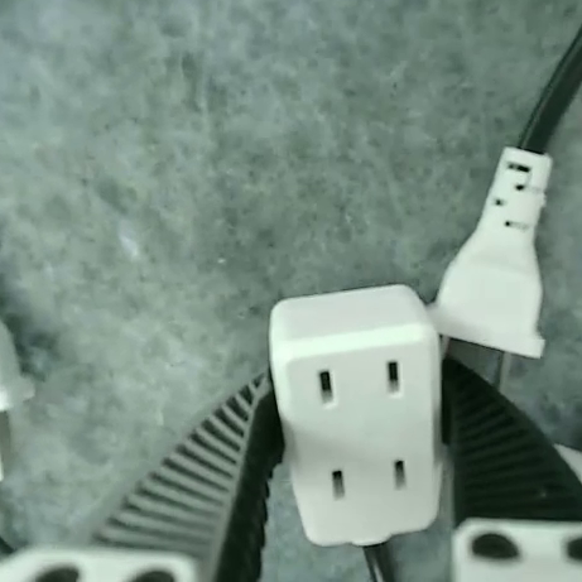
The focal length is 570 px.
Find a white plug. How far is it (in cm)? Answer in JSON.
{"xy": [354, 354], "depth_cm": 9.8}
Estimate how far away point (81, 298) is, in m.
0.135
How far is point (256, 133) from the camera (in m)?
0.122
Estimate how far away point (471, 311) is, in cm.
11.6
